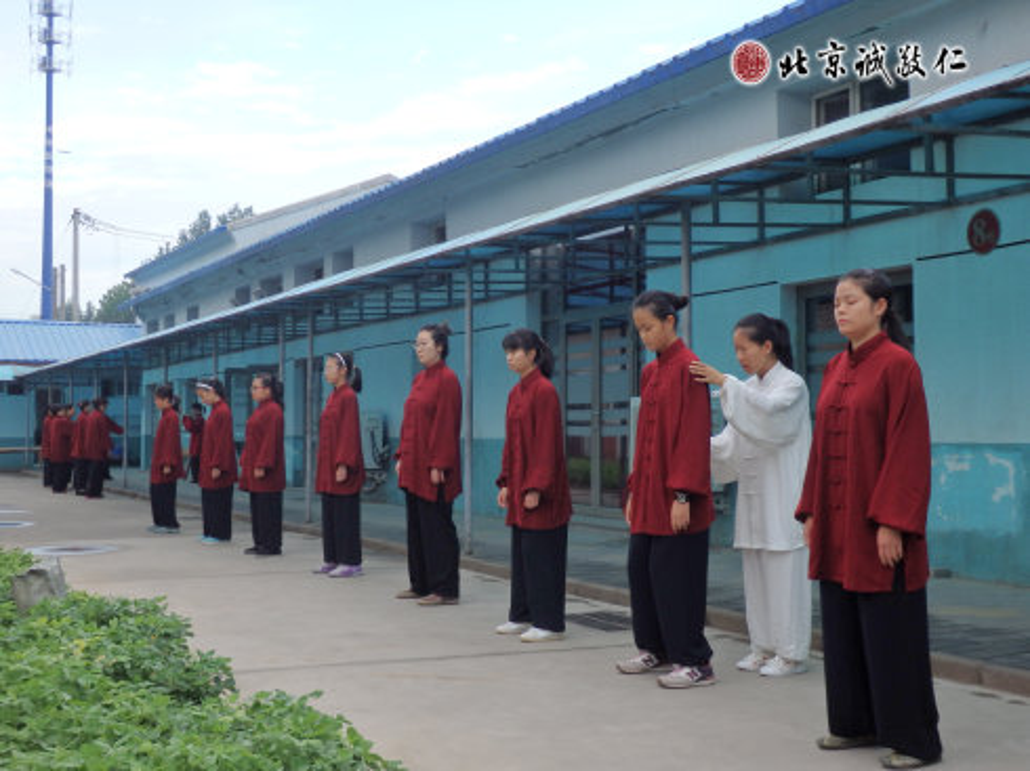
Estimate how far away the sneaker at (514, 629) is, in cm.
712.2
